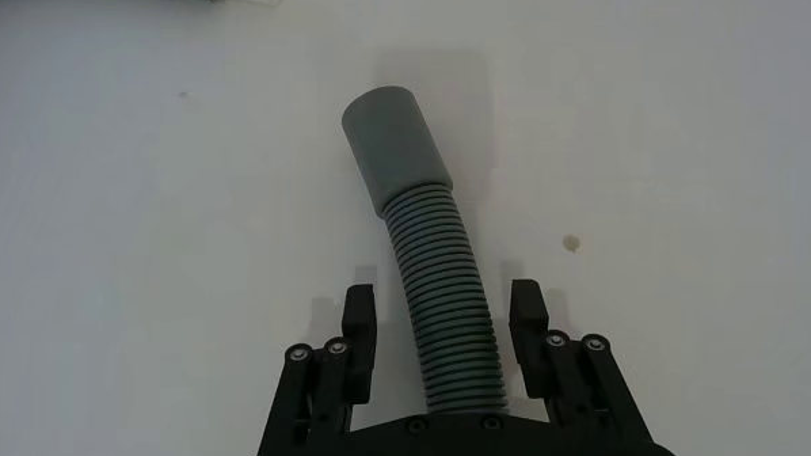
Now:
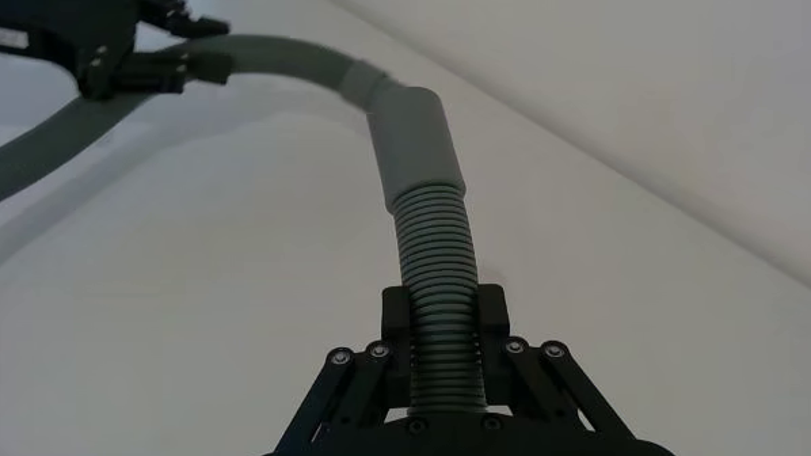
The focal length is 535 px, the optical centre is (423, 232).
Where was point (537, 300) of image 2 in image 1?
[486, 98]
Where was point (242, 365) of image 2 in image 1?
[70, 300]
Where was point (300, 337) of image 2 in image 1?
[147, 236]
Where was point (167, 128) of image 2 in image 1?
out of view
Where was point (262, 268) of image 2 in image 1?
[65, 144]
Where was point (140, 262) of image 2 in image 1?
out of view
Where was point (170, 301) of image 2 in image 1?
out of view
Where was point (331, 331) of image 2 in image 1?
[191, 217]
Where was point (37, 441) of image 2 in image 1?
out of view
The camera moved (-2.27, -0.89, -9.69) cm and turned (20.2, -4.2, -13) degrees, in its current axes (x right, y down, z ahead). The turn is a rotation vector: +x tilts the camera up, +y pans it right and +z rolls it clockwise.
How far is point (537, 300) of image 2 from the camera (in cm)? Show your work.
Same point in image 1: (486, 98)
Lens distortion: small
With the camera's turn undone = (486, 98) rotated by (-20.2, 4.2, 13) degrees = (532, 309)
Shift in y = 309 − 300 = 9 px, too small to triangulate
Depth by eye ≈ 29.1 cm
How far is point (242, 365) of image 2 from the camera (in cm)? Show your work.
Same point in image 1: (70, 300)
Lens distortion: small
With the camera's turn undone = (70, 300) rotated by (-20.2, 4.2, 13) degrees = (69, 414)
Shift in x = 69 − 242 = -173 px
Pixels from centre = 69 − 423 = -354 px
Depth = (focal length × move right − pixels from centre × move ahead) / shift = (535 × (-2.27) − (-354) × (-9.69)) / (-173) = (-1214.45 − 3430.26) / (-173) = -4644.71 / (-173) = 26.8 cm
